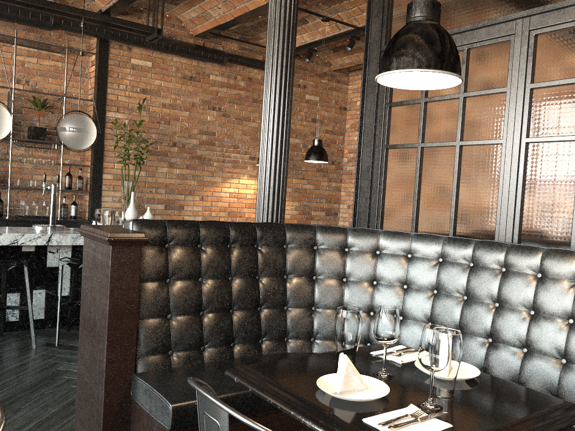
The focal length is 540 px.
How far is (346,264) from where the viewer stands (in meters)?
3.11

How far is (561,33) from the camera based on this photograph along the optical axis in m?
2.90

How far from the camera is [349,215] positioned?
910cm

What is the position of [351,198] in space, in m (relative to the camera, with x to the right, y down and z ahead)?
(1.08, -0.28, 9.05)

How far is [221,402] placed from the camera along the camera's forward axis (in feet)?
4.31

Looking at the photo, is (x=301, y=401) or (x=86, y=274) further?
(x=86, y=274)

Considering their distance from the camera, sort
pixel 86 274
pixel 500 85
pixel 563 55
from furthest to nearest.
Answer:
pixel 500 85
pixel 563 55
pixel 86 274

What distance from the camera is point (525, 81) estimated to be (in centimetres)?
303

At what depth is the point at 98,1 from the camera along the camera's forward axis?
6542 mm

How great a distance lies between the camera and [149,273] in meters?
2.62

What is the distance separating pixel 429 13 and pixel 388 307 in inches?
39.4

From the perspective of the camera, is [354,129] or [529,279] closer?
[529,279]

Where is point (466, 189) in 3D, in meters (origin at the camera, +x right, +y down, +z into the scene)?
(1.11, -0.16, 3.34)

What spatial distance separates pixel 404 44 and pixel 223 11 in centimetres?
539

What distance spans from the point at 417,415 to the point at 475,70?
244cm

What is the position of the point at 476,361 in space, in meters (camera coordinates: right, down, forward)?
(0.91, 0.71, 2.61)

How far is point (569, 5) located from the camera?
9.25 feet

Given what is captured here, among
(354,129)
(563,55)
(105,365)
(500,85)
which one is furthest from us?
(354,129)

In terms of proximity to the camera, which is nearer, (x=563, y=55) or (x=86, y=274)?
(x=86, y=274)

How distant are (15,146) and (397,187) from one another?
5.04 m

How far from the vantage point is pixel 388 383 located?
181 cm

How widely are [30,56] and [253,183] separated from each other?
3394 millimetres

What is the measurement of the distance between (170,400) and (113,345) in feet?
1.44
